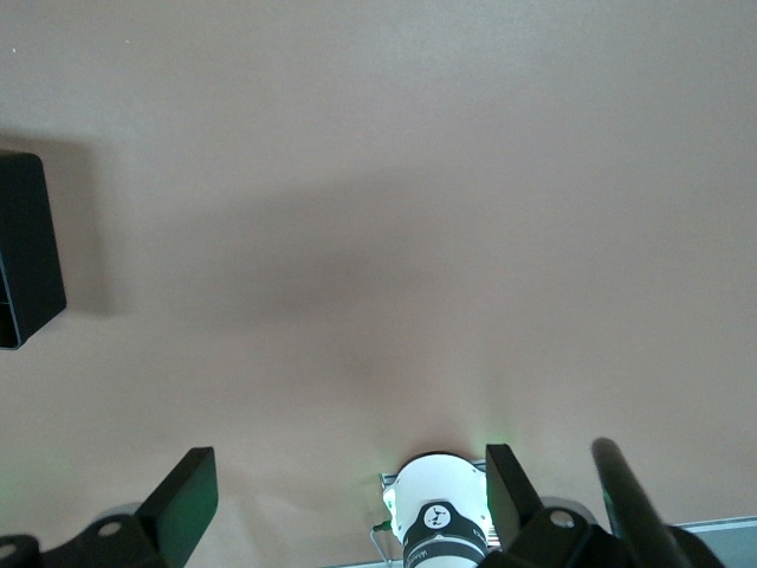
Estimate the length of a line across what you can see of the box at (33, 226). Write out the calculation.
Real span: about 22.9 cm
Endpoints: (33, 154), (33, 334)
Span in pixels = 334 - 154 = 180 px
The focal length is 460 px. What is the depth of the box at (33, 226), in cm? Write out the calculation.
Depth = focal length * real span / span in pixels = 460 * 22.9 / 180 = 58.5 cm
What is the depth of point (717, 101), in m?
0.528
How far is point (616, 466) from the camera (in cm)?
15.8
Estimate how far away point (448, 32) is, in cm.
51.5
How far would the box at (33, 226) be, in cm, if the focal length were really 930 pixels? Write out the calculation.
Depth = focal length * real span / span in pixels = 930 * 22.9 / 180 = 118.3 cm
